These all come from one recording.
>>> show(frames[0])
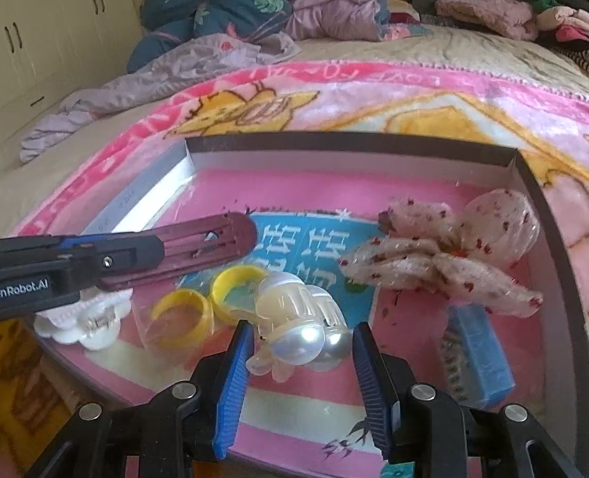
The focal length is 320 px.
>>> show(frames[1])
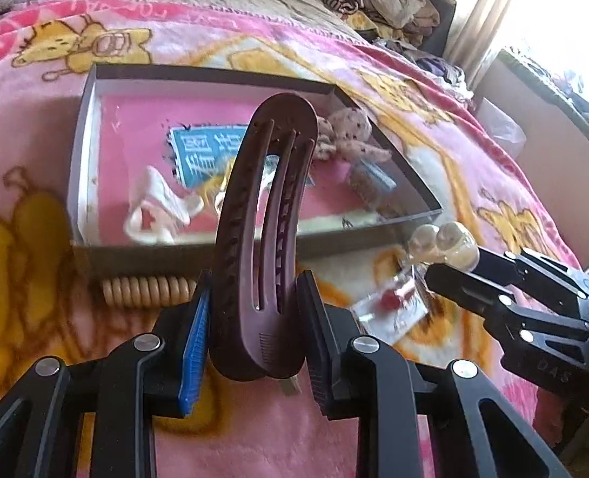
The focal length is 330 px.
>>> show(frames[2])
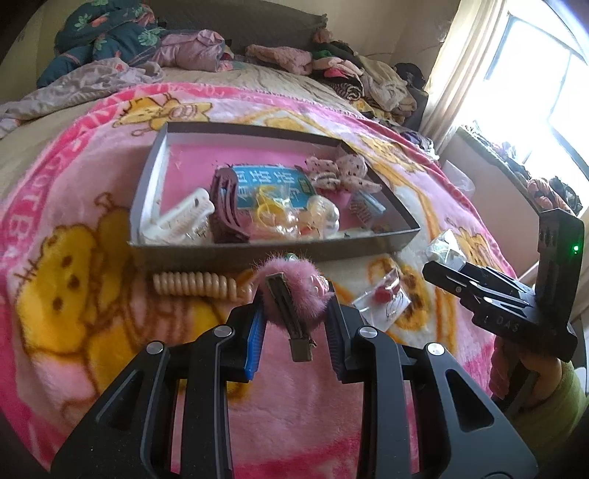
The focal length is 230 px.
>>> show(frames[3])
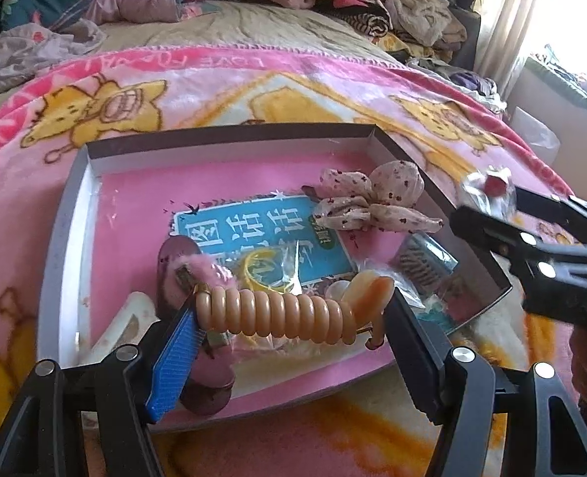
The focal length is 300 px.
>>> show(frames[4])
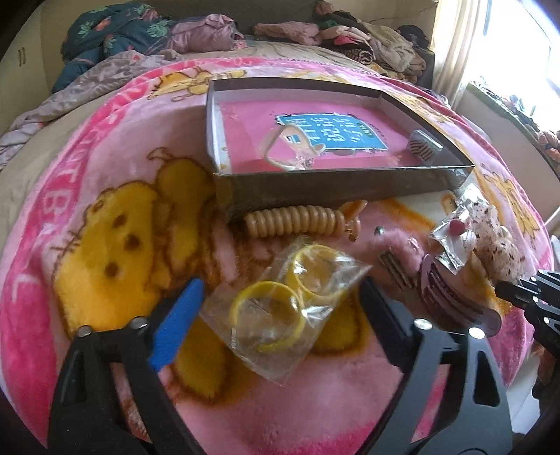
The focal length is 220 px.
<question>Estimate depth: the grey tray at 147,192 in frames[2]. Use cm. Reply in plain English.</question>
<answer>The depth of the grey tray at 147,192 in frames[2] is 18.0 cm.</answer>
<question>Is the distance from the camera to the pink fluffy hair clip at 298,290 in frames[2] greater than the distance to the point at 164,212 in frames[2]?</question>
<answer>No.</answer>
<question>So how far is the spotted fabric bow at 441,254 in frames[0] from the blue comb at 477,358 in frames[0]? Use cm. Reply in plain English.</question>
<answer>The straight-line distance between the spotted fabric bow at 441,254 in frames[0] and the blue comb at 477,358 in frames[0] is 5.6 cm.</answer>
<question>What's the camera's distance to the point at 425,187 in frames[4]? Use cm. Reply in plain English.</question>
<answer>The estimated depth of the point at 425,187 in frames[4] from the camera is 17.6 cm.</answer>
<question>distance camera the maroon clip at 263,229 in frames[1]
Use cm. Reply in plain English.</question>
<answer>The estimated depth of the maroon clip at 263,229 in frames[1] from the camera is 12.6 cm.</answer>
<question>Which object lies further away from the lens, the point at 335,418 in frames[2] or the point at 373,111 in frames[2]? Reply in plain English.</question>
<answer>As for the point at 335,418 in frames[2] and the point at 373,111 in frames[2], the farther away is the point at 373,111 in frames[2].</answer>
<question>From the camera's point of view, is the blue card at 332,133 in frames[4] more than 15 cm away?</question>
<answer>Yes.</answer>
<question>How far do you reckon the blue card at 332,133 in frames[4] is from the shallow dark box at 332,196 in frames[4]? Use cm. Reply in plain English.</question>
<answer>The distance separating the blue card at 332,133 in frames[4] and the shallow dark box at 332,196 in frames[4] is roughly 12.2 cm.</answer>
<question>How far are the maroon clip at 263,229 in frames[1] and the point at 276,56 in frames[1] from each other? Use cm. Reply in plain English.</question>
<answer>The straight-line distance between the maroon clip at 263,229 in frames[1] and the point at 276,56 in frames[1] is 47.9 cm.</answer>
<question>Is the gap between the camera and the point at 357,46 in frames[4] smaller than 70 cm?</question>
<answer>No.</answer>
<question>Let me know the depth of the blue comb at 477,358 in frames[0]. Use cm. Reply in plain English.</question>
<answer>Seen from the camera, the blue comb at 477,358 in frames[0] lies at a depth of 9.8 cm.</answer>
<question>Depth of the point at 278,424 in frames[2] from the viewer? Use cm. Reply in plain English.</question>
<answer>Looking through the camera, the point at 278,424 in frames[2] is about 11.3 cm away.</answer>
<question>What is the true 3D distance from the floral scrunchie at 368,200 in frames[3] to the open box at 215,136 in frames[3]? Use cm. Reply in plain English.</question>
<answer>The segment joining the floral scrunchie at 368,200 in frames[3] and the open box at 215,136 in frames[3] has a length of 14.7 cm.</answer>
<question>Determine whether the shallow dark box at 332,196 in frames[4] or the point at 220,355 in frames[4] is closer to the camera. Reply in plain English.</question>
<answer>Comparing the shallow dark box at 332,196 in frames[4] with the point at 220,355 in frames[4], the nearer to the camera is the point at 220,355 in frames[4].</answer>
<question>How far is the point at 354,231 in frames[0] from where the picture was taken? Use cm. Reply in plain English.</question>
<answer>Seen from the camera, the point at 354,231 in frames[0] lies at a depth of 20.1 cm.</answer>
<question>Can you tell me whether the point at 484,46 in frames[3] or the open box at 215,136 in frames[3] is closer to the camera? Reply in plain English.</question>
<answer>Of the point at 484,46 in frames[3] and the open box at 215,136 in frames[3], nearest the camera position is the open box at 215,136 in frames[3].</answer>
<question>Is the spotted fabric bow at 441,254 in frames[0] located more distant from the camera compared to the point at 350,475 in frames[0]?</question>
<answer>Yes.</answer>
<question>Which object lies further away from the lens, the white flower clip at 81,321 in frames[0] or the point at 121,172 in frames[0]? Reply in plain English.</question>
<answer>Of the white flower clip at 81,321 in frames[0] and the point at 121,172 in frames[0], the one with the larger depth is the point at 121,172 in frames[0].</answer>
